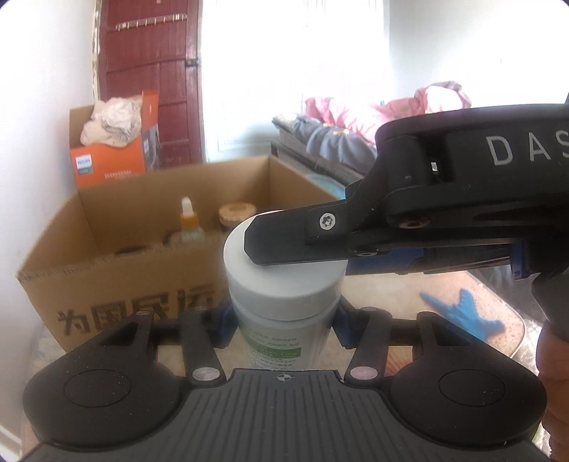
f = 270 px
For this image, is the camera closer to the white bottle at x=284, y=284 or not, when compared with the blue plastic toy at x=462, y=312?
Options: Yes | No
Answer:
Yes
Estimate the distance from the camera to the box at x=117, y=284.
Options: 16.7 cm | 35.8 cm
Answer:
16.7 cm
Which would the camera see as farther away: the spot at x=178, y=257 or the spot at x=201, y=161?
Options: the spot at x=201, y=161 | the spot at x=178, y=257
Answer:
the spot at x=201, y=161
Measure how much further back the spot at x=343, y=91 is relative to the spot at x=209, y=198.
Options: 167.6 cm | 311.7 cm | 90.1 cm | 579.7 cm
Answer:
167.6 cm
